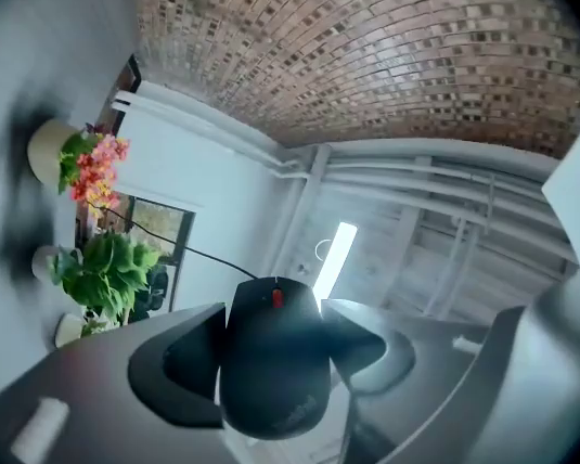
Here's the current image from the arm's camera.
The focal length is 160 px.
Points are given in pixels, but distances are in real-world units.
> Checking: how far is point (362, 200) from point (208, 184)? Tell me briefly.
Between point (362, 200) and point (208, 184), the distance is 2.01 meters.
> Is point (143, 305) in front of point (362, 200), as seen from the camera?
yes
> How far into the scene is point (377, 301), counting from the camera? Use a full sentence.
From the look of it, point (377, 301) is 1.41 meters from the camera.
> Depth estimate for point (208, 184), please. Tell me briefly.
Point (208, 184) is at a depth of 1.94 meters.
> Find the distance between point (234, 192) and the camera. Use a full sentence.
In this image, the depth of point (234, 192) is roughly 2.18 meters.
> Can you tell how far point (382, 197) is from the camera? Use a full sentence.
From where the picture was taken, point (382, 197) is about 1.48 meters away.
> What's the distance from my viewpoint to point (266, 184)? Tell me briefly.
The photo places point (266, 184) at a depth of 2.42 meters.
